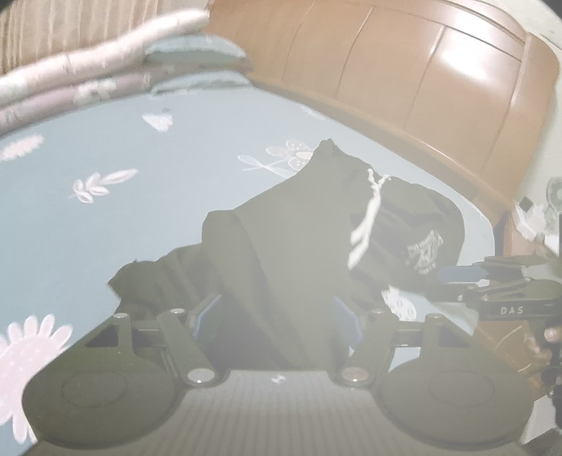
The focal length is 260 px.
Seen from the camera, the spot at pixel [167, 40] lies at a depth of 0.649 meters.
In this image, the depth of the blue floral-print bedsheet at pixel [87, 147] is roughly 0.428 meters.
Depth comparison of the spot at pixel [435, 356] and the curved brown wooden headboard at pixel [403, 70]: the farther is the curved brown wooden headboard at pixel [403, 70].
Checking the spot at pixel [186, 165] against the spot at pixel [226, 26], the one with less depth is the spot at pixel [186, 165].
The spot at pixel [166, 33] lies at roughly 0.624 meters from the camera.
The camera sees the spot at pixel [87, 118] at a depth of 0.546 meters.
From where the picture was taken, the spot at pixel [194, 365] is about 0.063 meters away.
